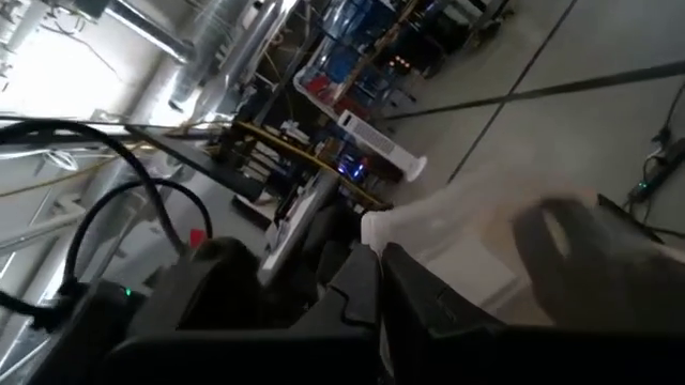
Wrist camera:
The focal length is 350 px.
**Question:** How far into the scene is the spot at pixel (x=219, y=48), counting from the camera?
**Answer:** 4.53 m

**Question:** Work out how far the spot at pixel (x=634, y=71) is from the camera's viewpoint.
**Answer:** 1.59 m

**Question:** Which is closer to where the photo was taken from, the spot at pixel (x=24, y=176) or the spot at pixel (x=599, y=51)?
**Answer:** the spot at pixel (x=599, y=51)

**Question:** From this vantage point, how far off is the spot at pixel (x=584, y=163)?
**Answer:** 1.53 m

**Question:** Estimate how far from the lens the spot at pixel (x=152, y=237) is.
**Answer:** 4.89 m

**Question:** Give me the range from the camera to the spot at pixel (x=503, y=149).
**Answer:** 2.19 m

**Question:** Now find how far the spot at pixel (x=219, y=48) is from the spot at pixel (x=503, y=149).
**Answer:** 3.88 m

